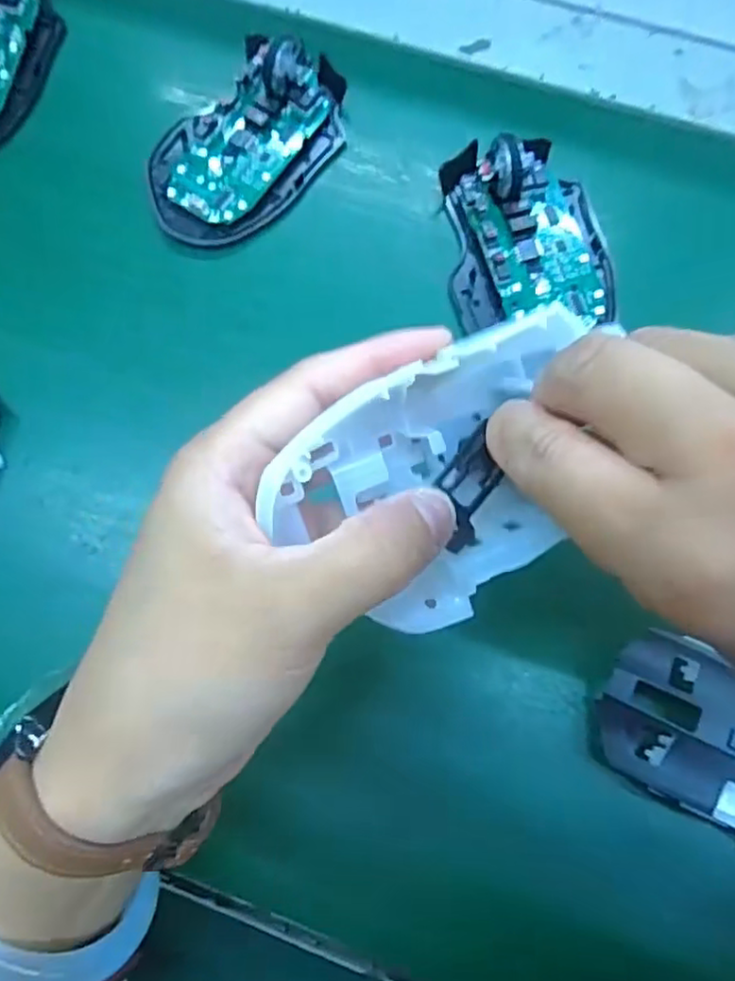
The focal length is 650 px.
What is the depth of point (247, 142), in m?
0.303
